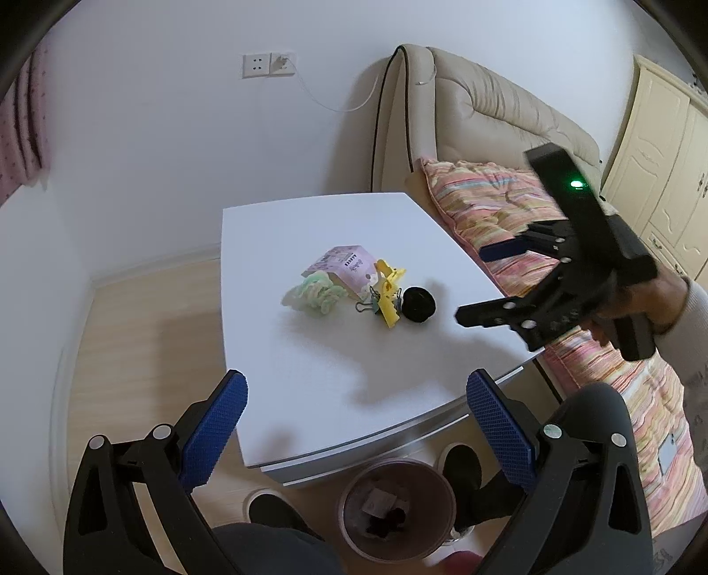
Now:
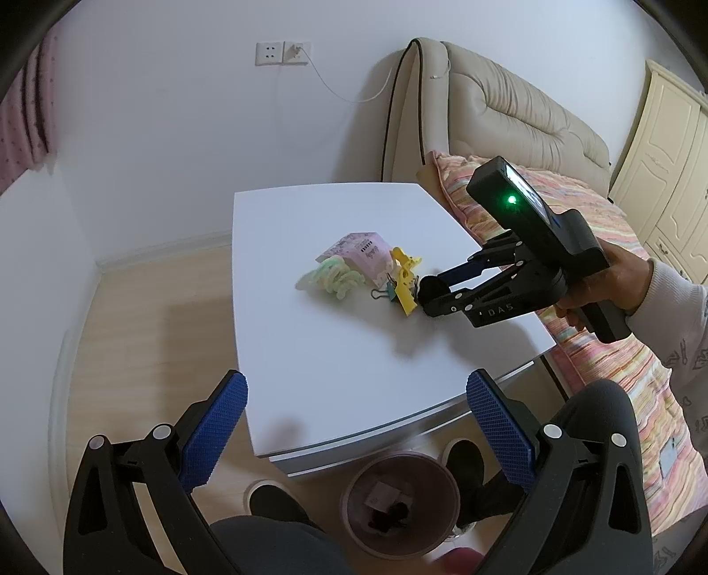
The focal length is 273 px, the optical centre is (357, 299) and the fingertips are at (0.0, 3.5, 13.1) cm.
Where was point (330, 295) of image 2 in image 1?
[314, 309]
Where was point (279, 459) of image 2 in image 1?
[272, 468]
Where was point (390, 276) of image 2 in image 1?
[373, 289]
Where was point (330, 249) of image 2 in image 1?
[314, 263]
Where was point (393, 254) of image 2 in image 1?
[377, 266]
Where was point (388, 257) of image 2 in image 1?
[372, 269]
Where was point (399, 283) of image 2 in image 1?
[382, 295]
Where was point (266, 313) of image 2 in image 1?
[252, 328]
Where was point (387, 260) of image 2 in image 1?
[371, 273]
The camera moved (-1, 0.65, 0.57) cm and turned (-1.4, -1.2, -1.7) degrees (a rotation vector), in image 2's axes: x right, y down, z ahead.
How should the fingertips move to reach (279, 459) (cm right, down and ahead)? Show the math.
Match in image 1: (272, 468)
Lens distortion: too large to triangulate
Estimated depth: about 20.0 cm
Right of the camera: about -6.7 cm
Down from the camera: about 13.8 cm
From the fingertips = (right, down, depth) - fingertips = (-6.7, 13.8, 20.0) - (0.0, 3.5, 13.1) = (-6.7, 10.3, 6.9) cm
Between the fingers? no
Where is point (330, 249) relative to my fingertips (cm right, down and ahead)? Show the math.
Match in image 1: (314, 263)
Lens distortion: small
Corrected for the turn = (314, 263) rotated by (1.4, 1.2, 1.7) degrees = (321, 255)
Shift in x = 321 - 330 = -9 px, too small to triangulate
Estimated depth: about 31.2 cm
Right of the camera: about -3.2 cm
Down from the camera: about -5.9 cm
From the fingertips = (right, down, depth) - fingertips = (-3.2, -5.9, 31.2) - (0.0, 3.5, 13.1) = (-3.2, -9.4, 18.1) cm
Between the fingers? no
